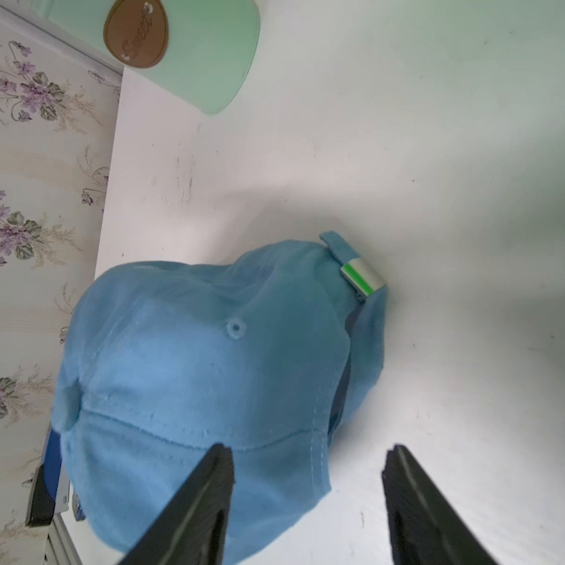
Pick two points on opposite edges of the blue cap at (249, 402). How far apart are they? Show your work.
Real span ≈ 13.8 cm
Endpoints: (59, 432), (374, 383)
Span in the image = √((374 - 59)² + (432 - 383)²) = 319 px
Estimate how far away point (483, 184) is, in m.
0.143
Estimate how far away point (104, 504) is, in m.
0.119
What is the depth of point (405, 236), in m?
0.165
